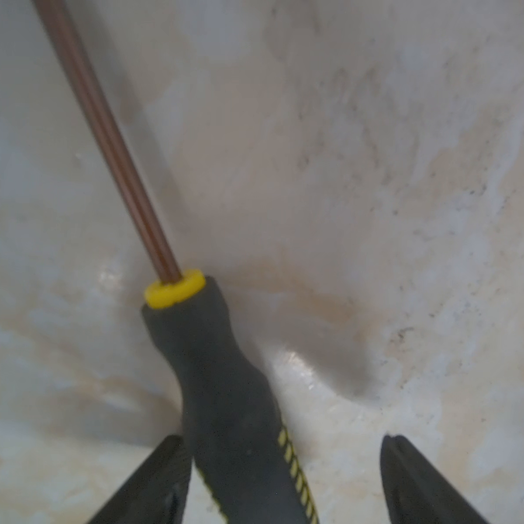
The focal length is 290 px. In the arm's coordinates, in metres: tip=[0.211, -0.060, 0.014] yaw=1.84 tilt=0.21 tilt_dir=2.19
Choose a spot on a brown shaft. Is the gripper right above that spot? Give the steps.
Brown shaft: at (154, 237)
Where the gripper would land: (276, 442)
Gap right in the image: about -0.028 m
Gap up in the image: about 0.065 m
Image right, in the arm's axes = (cos(yaw), sin(yaw)) = (cos(1.84), sin(1.84)) = (-0.266, 0.964)
Image up, in the arm's axes = (-sin(yaw), cos(yaw)) = (-0.964, -0.266)
Move = gap right * image right + gap up * image up = -0.028 * (-0.266, 0.964) + 0.065 * (-0.964, -0.266) = (-0.055, -0.044) m
Goal = tip + move = (0.211, -0.060) + (-0.055, -0.044) = (0.156, -0.104) m
Distance to move = sqrt((-0.055)^2 + (-0.044)^2) = 0.070 m
Lined up (within 0.02 m)? 0.070 >= 0.02, so no
